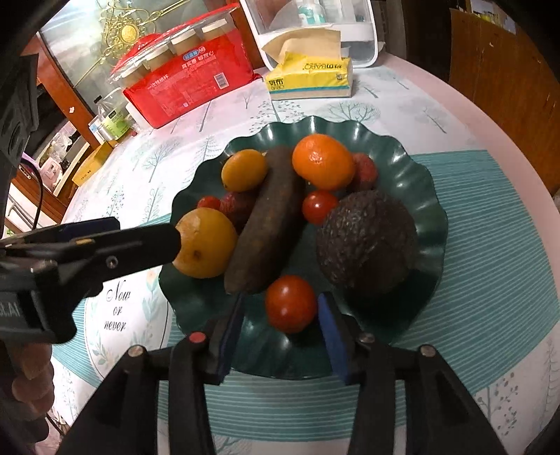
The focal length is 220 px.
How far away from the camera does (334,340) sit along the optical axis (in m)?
0.084

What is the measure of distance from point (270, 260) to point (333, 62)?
0.311m

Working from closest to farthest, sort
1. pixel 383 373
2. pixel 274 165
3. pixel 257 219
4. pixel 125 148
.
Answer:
1. pixel 383 373
2. pixel 257 219
3. pixel 274 165
4. pixel 125 148

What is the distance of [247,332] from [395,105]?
0.333 metres

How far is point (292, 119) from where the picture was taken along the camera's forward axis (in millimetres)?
260

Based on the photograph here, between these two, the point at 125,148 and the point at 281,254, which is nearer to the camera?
the point at 281,254

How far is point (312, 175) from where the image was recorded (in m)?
0.139

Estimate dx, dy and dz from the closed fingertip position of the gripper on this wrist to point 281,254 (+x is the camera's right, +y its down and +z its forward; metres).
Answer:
(-0.001, -0.027, 0.015)

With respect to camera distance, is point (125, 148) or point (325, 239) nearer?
point (325, 239)

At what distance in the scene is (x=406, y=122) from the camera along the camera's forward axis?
0.209 m

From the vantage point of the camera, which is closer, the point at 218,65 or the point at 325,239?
the point at 325,239

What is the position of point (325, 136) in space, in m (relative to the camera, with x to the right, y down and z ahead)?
(0.032, -0.073, 0.136)

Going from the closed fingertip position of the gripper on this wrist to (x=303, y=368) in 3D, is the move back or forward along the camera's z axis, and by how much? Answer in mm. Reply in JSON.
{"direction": "back", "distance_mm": 26}

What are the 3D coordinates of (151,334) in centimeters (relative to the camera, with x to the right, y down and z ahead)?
(-12.4, 8.9, 16.4)

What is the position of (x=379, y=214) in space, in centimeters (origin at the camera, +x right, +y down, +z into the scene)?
(4.9, -1.3, 9.9)

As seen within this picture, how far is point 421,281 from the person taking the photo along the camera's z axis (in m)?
0.108

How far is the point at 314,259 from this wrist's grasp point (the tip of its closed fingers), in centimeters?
3.9

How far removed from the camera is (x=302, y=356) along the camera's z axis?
0.112 metres

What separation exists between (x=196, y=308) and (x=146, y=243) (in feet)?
0.284

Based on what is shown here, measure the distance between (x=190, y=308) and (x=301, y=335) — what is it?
0.084 m

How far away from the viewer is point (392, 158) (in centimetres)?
15.9

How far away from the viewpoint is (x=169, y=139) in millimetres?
352

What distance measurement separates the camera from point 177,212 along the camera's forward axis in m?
0.195

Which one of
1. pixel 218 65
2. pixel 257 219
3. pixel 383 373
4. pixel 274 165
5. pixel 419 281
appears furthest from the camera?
pixel 218 65

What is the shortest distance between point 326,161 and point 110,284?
0.286 metres

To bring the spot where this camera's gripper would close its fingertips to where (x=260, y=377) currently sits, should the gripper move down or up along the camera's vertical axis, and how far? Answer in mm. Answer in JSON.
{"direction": "down", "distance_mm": 59}
